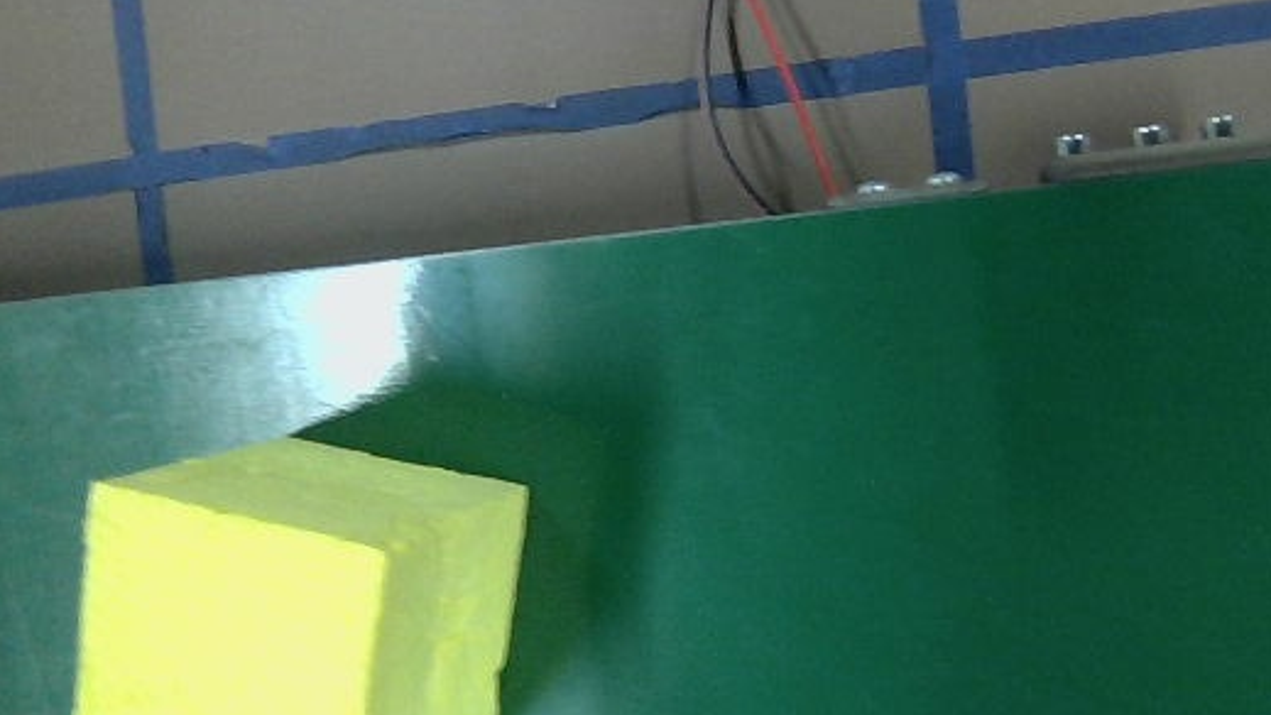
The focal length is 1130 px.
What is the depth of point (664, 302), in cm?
24.0
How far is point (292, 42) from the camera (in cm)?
32.7
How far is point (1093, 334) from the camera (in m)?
0.23
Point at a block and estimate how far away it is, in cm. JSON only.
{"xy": [287, 667], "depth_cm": 20.4}
